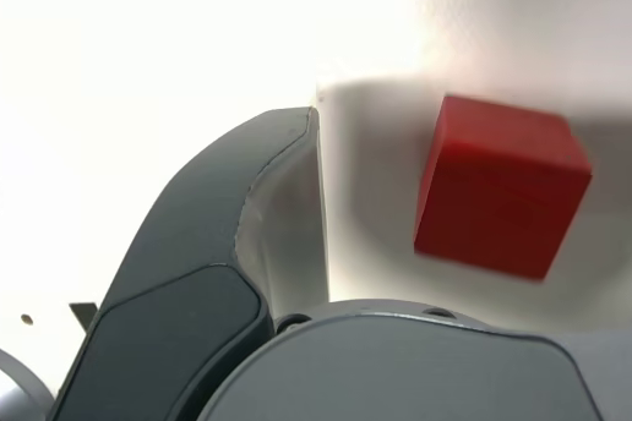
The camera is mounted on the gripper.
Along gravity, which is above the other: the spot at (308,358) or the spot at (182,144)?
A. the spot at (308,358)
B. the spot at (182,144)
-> A. the spot at (308,358)
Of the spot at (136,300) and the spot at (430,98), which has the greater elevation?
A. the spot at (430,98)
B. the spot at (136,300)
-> B. the spot at (136,300)
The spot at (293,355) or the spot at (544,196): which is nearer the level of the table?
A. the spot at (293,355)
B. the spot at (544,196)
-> B. the spot at (544,196)
